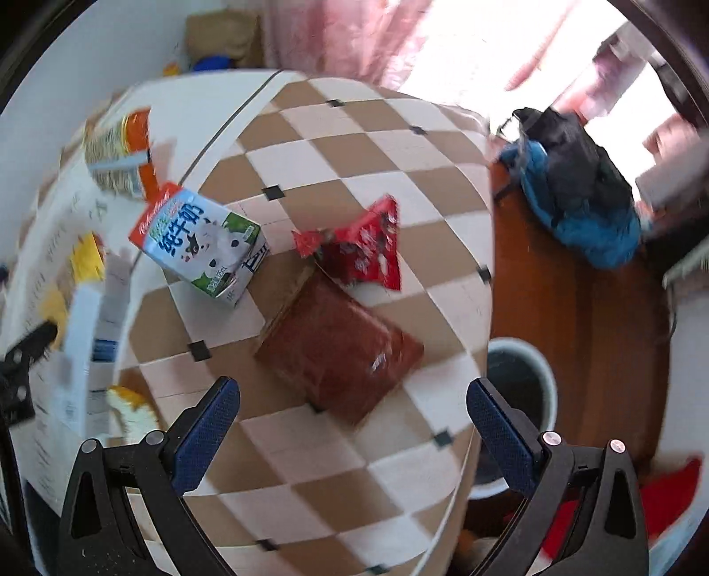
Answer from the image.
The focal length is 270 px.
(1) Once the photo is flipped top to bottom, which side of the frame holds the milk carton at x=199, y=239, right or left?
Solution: left
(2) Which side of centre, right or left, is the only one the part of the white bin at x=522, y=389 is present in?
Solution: right
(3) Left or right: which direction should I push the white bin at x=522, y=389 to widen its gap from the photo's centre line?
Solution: right
